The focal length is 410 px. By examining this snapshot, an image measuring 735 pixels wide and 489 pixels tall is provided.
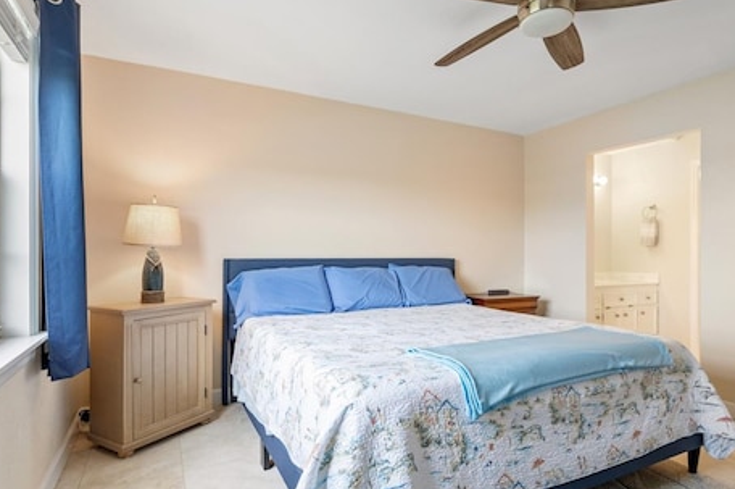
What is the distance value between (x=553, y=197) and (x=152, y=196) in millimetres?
3706

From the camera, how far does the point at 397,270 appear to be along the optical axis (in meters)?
3.53

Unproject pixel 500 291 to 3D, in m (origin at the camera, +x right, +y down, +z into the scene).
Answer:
(1.40, 0.49, 4.30)

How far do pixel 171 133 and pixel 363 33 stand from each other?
156 centimetres

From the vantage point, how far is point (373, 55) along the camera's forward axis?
8.99 feet

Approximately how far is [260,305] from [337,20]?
5.93 feet

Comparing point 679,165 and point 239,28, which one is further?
point 679,165

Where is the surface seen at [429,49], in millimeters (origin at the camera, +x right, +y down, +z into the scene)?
(405, -1263, 2644)

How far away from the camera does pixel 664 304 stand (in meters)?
4.47

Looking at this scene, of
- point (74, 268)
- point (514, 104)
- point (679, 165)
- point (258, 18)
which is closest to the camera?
point (74, 268)

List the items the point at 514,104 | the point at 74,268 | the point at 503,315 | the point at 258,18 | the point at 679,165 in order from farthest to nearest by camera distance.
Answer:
1. the point at 679,165
2. the point at 514,104
3. the point at 503,315
4. the point at 258,18
5. the point at 74,268

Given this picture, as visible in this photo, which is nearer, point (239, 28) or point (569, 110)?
point (239, 28)

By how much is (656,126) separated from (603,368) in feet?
8.46

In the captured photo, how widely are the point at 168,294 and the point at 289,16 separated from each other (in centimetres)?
202

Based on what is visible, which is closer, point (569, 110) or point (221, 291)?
point (221, 291)

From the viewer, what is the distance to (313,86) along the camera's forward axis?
3268mm

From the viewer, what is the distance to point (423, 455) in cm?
133

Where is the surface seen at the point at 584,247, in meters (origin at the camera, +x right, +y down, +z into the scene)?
(2.07, 0.03, 3.89)

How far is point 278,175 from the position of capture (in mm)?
3344

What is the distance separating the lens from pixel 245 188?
3.23 metres

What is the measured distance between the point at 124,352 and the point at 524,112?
12.1 feet

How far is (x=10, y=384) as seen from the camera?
149cm

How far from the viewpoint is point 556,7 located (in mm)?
1648
